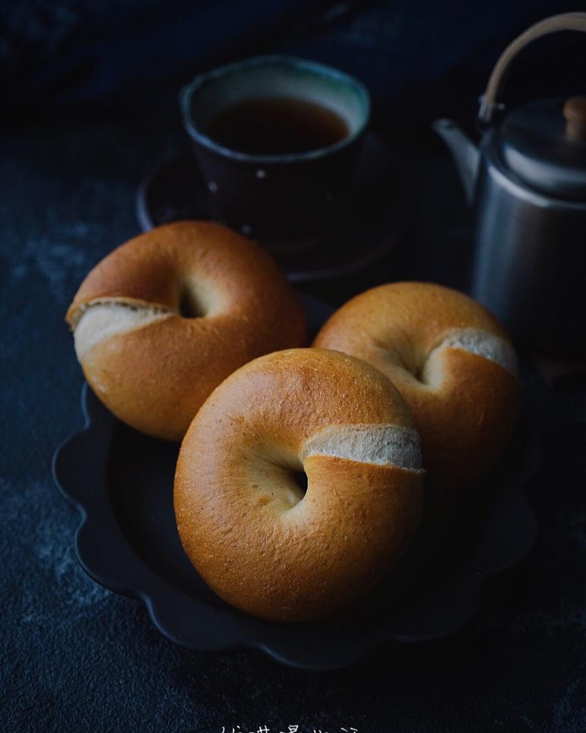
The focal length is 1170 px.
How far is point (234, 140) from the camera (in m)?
0.617
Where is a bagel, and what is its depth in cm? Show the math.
Location: (266, 494)
Edge pixels: (251, 613), (345, 355)
Size in pixels = sqrt((345 - 251)^2 + (613 - 355)^2) = 275 px
Real size ≈ 10.6 cm
Depth = focal length * real size / size in pixels = 1170 * 10.6 / 275 = 45.1 cm
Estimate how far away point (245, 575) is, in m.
0.447
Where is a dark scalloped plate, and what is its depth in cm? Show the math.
Location: (203, 620)
Edge pixels: (82, 526), (518, 562)
Size in pixels = sqrt((518 - 82)^2 + (562 - 526)^2) = 437 px
Real size ≈ 17.8 cm
Depth = focal length * real size / size in pixels = 1170 * 17.8 / 437 = 47.7 cm
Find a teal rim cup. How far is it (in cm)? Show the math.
Location: (277, 173)
Edge pixels: (260, 56), (290, 238)
Size in pixels = sqrt((290 - 260)^2 + (238 - 56)^2) = 184 px
Real size ≈ 9.5 cm
Depth = focal length * real size / size in pixels = 1170 * 9.5 / 184 = 60.4 cm
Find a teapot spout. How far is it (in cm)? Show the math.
Location: (460, 154)
Edge pixels: (446, 119), (473, 199)
Size in pixels = sqrt((473 - 446)^2 + (199 - 119)^2) = 84 px
Real size ≈ 4.3 cm
Depth = focal length * real size / size in pixels = 1170 * 4.3 / 84 = 59.9 cm
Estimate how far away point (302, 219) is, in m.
0.603
